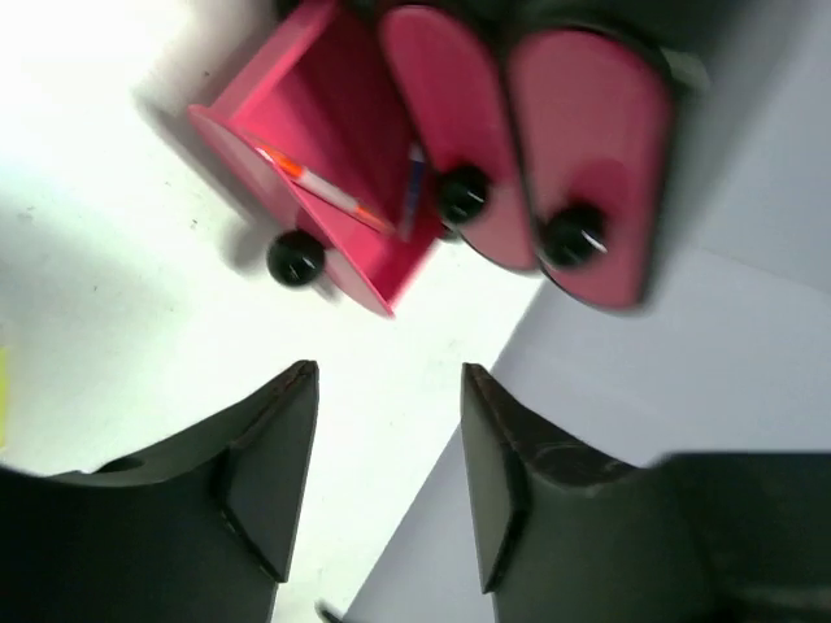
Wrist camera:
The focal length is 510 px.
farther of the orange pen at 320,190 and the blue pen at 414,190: the blue pen
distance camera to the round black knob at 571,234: 8.5 in
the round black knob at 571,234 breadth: 0.9 in
